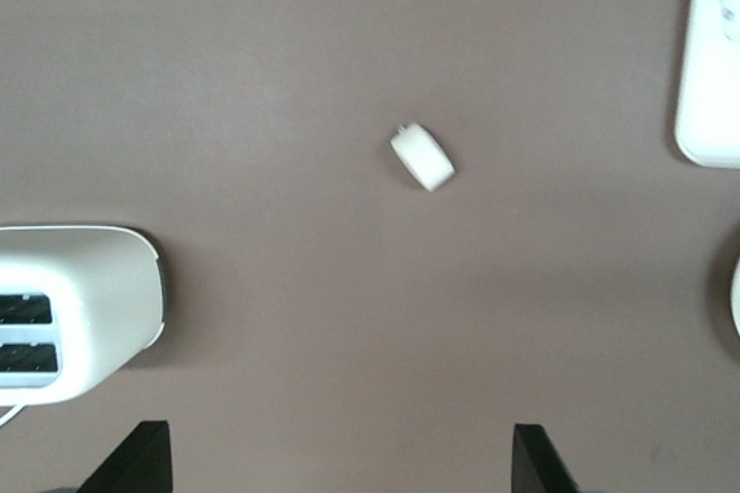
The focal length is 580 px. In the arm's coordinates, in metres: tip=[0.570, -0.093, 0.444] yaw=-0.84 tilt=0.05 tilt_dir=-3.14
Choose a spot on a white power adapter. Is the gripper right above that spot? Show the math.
White power adapter: at (421, 155)
Spot straight below the gripper: (382, 244)
Error right in the image ~ 0.041 m
Error up in the image ~ 0.091 m
Image right, in the arm's axes = (cos(yaw), sin(yaw)) = (cos(-0.84), sin(-0.84)) = (0.667, -0.745)
Image up, in the arm's axes = (-sin(yaw), cos(yaw)) = (0.745, 0.667)
Move = error right * image right + error up * image up = 0.041 * (0.667, -0.745) + 0.091 * (0.745, 0.667) = (0.095, 0.030) m
Goal = tip + move = (0.570, -0.093) + (0.095, 0.030) = (0.665, -0.063) m
Distance to move = sqrt(0.095**2 + 0.030**2) = 0.100 m
Lined up (within 0.02 m)? 0.100 >= 0.02, so no
